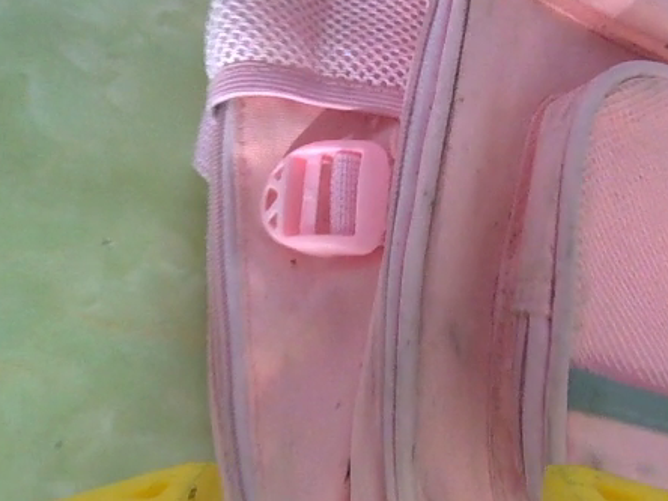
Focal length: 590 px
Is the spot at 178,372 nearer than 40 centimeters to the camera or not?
yes

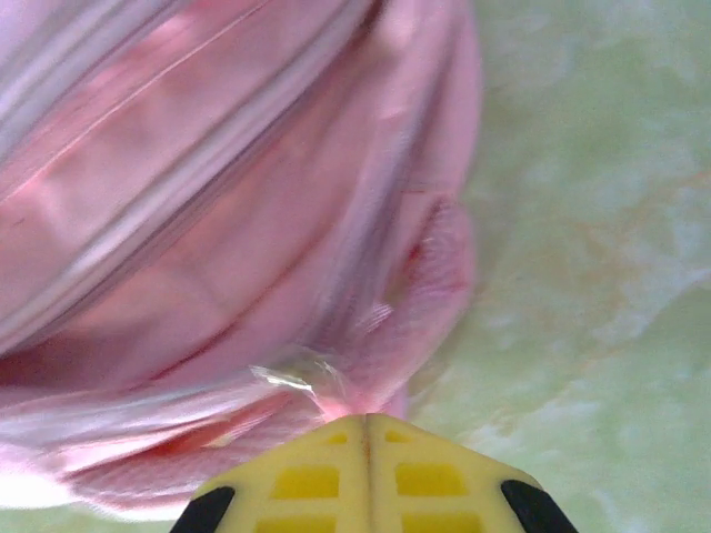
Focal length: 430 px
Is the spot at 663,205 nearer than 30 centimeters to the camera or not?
yes

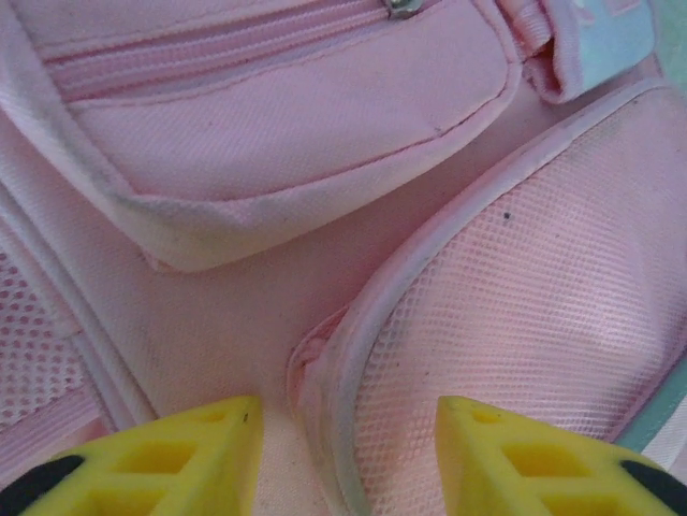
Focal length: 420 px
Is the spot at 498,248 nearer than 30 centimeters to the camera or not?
yes

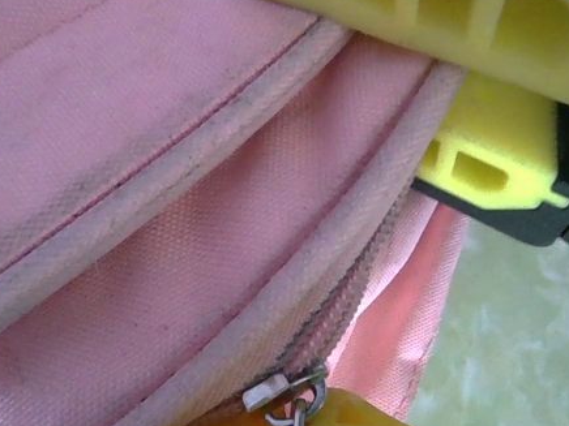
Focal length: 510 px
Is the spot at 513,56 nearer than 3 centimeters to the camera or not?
no

